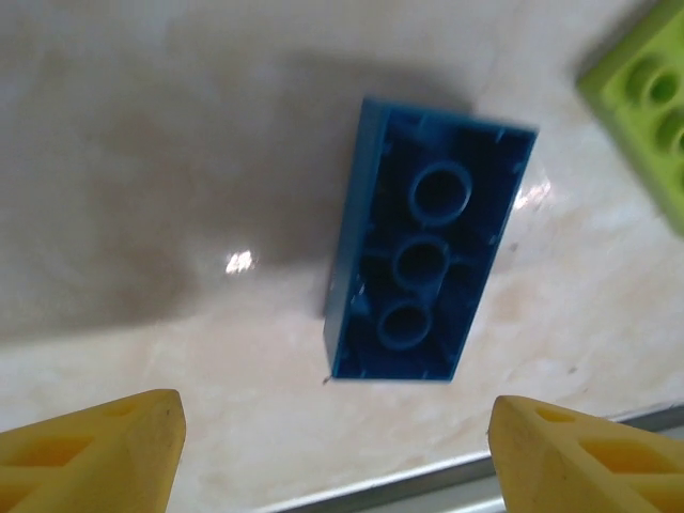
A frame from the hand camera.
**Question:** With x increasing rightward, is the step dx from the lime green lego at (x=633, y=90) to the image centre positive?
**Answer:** no

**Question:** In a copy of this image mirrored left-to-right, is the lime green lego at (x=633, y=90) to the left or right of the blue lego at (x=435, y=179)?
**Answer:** left

